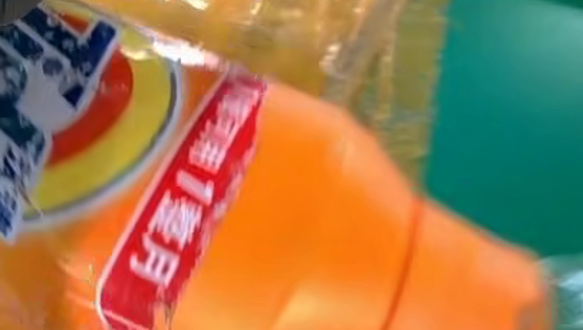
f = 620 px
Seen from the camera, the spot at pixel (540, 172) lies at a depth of 0.167 m.
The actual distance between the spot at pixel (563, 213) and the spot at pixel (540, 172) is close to 0.011 m.
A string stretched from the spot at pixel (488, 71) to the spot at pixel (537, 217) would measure 0.043 m.
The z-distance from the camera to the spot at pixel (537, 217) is 0.160 m.
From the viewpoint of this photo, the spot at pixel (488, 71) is 0.180 m away.
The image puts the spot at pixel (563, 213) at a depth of 0.162 m.
